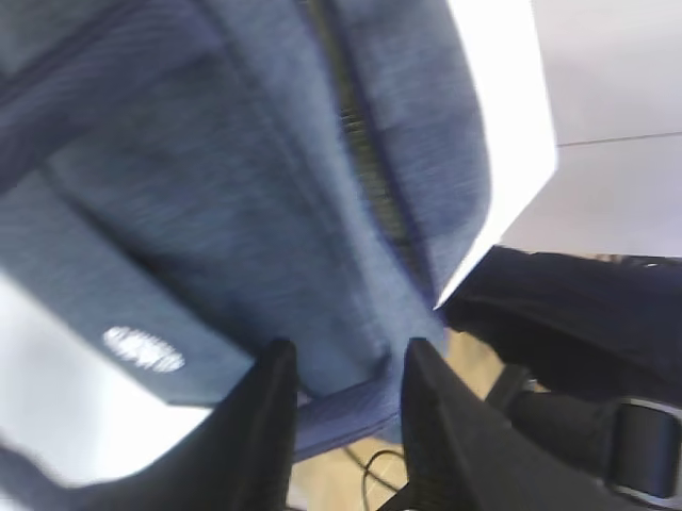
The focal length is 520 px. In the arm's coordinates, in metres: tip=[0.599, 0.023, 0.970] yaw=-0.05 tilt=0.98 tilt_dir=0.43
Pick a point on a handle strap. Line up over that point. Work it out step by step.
Handle strap: at (341, 410)
Going straight down, the gripper lands at: (5, 321)
Error right in the picture ≈ 0.007 m
Error up in the picture ≈ -0.008 m
Picture right, in the arm's axes = (cos(yaw), sin(yaw)) = (cos(-0.05), sin(-0.05)) = (0.999, -0.050)
Picture up, in the arm's axes = (-sin(yaw), cos(yaw)) = (0.050, 0.999)
Move = error right × picture right + error up × picture up = 0.007 × (0.999, -0.050) + (-0.008) × (0.050, 0.999) = (0.007, -0.008) m
Goal = tip + move = (0.599, 0.023) + (0.007, -0.008) = (0.606, 0.015) m
Length of the move = √(0.007² + (-0.008)²) = 0.011 m
Lined up before moving (within 0.02 m)? 0.011 < 0.02, so yes
